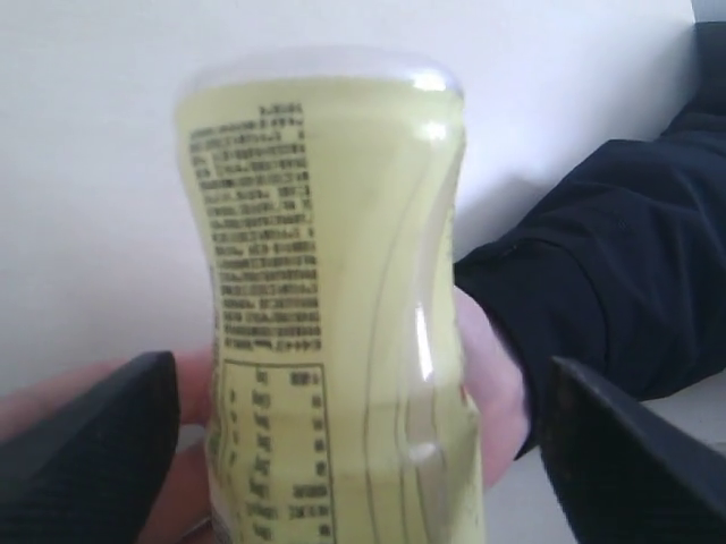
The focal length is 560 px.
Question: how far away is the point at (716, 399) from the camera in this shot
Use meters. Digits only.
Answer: 0.440

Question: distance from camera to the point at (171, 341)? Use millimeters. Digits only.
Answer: 209

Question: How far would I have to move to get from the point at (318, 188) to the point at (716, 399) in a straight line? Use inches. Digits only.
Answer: 18.6

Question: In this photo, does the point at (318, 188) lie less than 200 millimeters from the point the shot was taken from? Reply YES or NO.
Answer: YES.

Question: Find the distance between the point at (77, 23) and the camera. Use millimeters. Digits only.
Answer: 208

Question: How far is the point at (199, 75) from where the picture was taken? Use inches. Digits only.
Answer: 9.2

